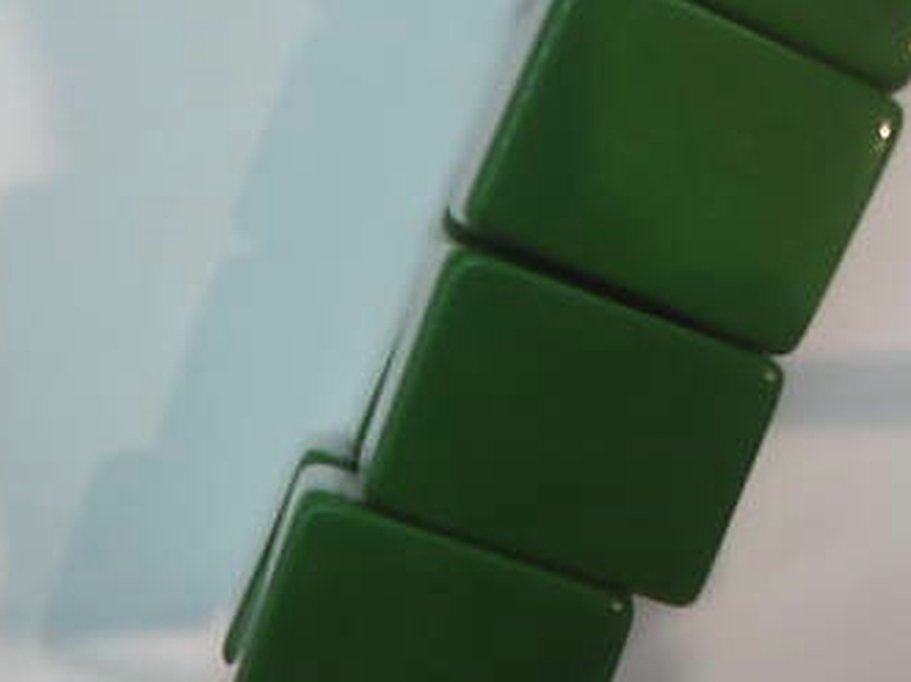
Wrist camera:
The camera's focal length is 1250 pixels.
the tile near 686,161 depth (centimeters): 14
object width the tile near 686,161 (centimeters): 4
